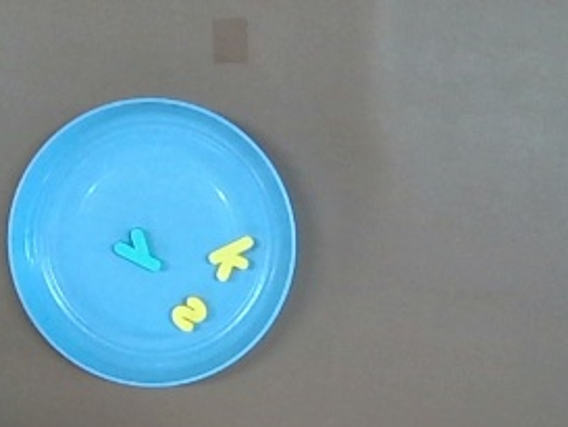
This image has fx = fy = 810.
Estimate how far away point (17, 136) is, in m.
0.566
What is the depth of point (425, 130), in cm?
56.3
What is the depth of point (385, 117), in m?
0.562
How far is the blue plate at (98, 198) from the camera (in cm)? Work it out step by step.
Real span ≈ 19.8 cm
Edge pixels: (7, 242), (296, 242)
Span in pixels = 296 − 7 = 289 px
Depth = focal length × real span / span in pixels = 810 × 19.8 / 289 = 55.5 cm
